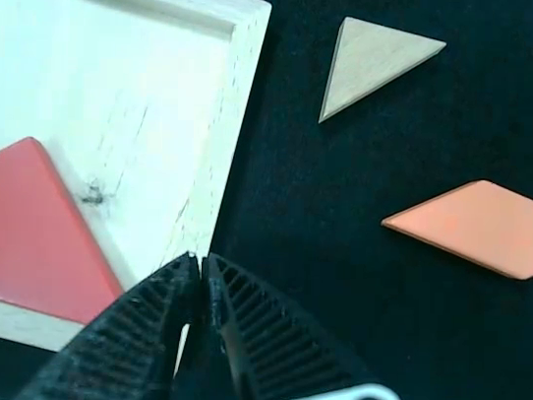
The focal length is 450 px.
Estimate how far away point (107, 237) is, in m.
0.15
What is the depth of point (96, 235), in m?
0.15
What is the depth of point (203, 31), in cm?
15.3
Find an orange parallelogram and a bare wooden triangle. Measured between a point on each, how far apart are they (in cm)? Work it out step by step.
Orange parallelogram: at (477, 227), depth ≈ 14.6 cm
Bare wooden triangle: at (374, 62), depth ≈ 14.8 cm
Offset across the image ≈ 6.4 cm
Depth offset = 14.8 - 14.6 = 0.2 cm
Straight-line distance = √(offset across the image² + depth offset²) = √(6.4² + 0.2²) = 6.4 cm
